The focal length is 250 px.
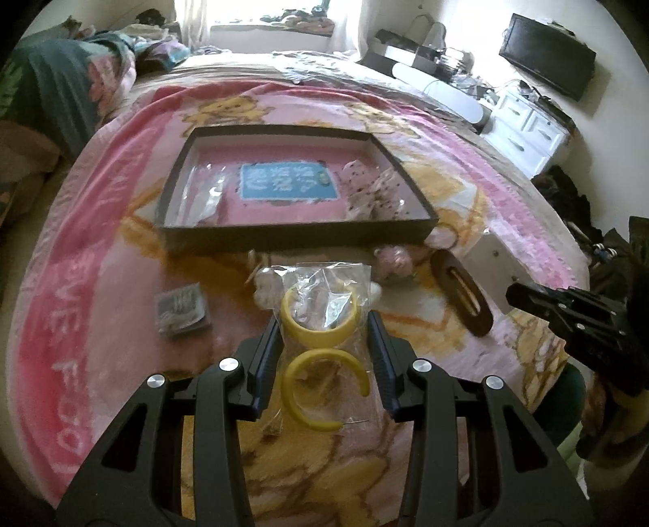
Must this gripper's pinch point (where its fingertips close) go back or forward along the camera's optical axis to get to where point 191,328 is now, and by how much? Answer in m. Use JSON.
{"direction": "forward", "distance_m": 0.030}

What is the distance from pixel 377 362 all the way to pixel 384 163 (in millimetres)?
346

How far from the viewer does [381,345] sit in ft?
0.306

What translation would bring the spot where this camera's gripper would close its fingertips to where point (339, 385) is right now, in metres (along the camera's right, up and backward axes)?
(0.012, -0.058, -0.035)

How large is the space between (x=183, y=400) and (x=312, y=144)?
400mm

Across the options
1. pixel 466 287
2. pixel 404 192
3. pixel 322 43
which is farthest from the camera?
pixel 322 43

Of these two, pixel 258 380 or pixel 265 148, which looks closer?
pixel 258 380

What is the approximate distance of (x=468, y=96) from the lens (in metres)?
1.354

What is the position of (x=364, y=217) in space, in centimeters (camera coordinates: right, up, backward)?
(4.4, 4.4, -26.5)

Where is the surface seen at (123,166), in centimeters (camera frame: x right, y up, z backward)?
(-31.7, 14.6, -28.2)

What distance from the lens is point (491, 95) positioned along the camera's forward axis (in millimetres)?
1221

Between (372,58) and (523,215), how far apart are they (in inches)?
103.03

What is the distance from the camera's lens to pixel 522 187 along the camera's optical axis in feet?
1.929

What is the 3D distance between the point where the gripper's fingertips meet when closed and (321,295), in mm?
22

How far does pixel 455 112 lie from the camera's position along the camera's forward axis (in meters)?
1.459

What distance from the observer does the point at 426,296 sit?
9.41 inches

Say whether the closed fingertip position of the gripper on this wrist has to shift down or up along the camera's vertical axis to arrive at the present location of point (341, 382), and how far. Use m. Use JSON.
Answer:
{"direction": "down", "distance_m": 0.056}

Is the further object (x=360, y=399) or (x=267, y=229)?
(x=267, y=229)

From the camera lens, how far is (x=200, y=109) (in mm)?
436

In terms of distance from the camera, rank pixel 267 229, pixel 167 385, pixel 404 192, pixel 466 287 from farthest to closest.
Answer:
pixel 404 192, pixel 466 287, pixel 267 229, pixel 167 385

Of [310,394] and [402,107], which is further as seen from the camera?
[402,107]

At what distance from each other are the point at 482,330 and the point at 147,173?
472 mm

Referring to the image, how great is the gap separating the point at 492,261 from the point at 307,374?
0.163 metres

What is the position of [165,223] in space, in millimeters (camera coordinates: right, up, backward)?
(-155, 34, -208)

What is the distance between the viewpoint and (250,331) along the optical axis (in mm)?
183

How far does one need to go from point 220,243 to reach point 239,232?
0.023 meters

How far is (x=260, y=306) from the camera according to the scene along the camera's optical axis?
0.184 meters
